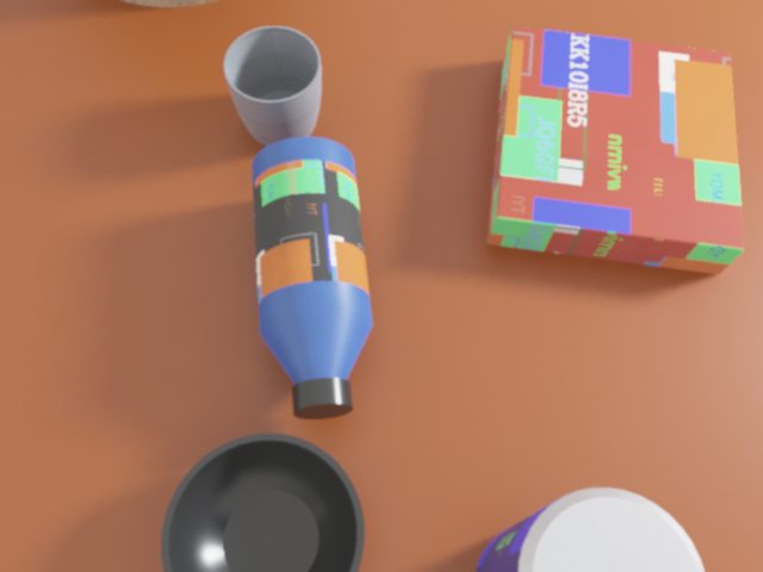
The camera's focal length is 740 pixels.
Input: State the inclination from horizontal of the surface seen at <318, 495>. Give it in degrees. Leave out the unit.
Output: 40
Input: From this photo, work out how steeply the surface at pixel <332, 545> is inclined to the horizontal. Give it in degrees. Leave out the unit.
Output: 39
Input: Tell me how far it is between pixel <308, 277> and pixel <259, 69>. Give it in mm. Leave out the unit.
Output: 167
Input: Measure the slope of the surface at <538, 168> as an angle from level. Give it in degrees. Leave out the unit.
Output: 0
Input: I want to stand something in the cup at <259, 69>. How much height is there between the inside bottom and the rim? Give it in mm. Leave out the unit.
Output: 51
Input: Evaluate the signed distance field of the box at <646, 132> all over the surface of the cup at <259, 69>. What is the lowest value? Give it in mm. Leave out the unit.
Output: 111
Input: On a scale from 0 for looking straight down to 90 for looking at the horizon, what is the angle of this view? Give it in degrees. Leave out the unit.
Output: 24
